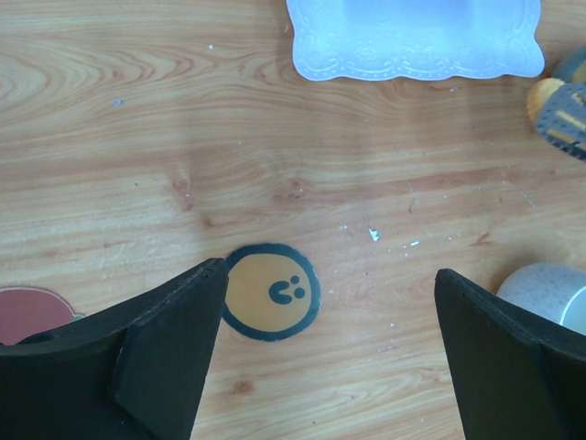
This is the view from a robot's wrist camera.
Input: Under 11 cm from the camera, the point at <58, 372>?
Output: Yes.
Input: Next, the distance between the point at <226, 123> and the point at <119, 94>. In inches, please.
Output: 3.2 in.
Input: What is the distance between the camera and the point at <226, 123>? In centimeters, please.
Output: 32.7 cm.
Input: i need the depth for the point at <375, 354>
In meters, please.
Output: 0.359 m.
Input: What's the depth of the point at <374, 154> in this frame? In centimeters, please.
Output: 35.2 cm.
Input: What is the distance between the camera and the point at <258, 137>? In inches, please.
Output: 13.1 in.
